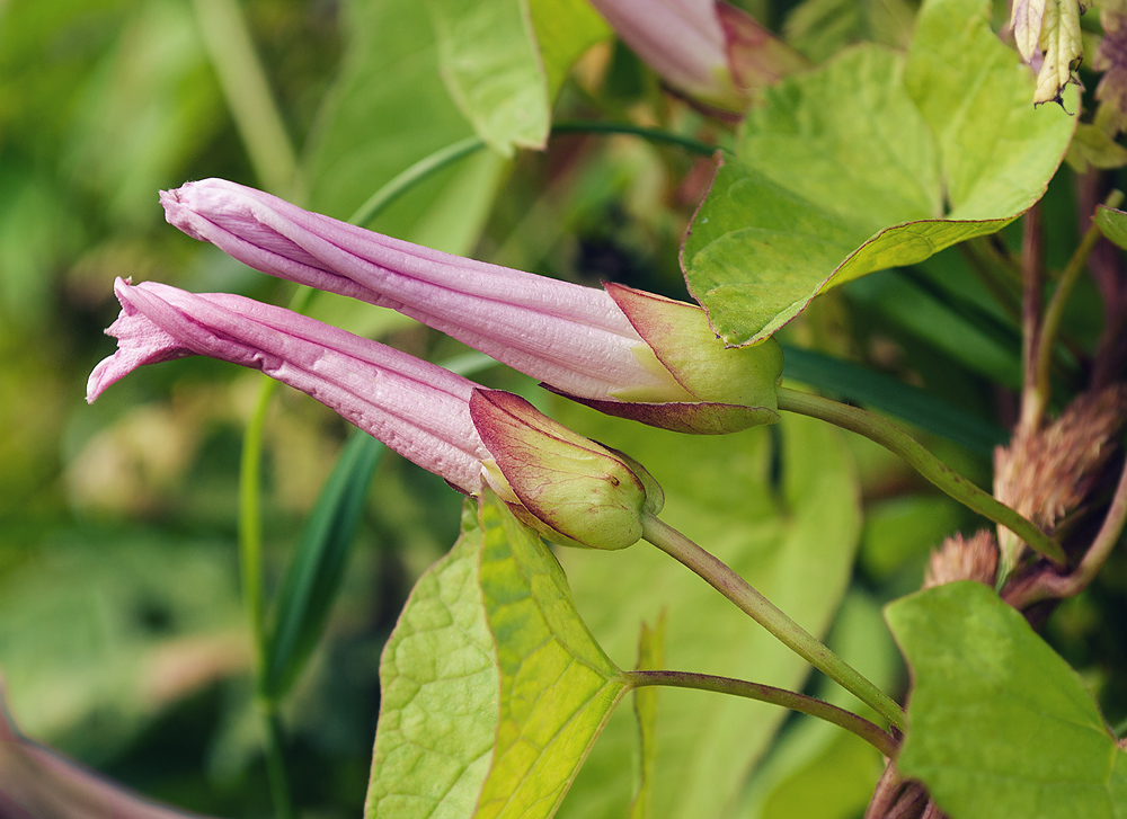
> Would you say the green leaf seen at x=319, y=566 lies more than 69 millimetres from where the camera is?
yes
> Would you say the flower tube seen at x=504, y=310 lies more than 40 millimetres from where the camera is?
yes
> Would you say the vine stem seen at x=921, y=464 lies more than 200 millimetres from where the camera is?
no
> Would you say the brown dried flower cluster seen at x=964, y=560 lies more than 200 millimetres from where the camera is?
no
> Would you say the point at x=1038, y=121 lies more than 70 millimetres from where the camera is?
yes
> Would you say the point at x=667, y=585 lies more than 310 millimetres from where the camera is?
no
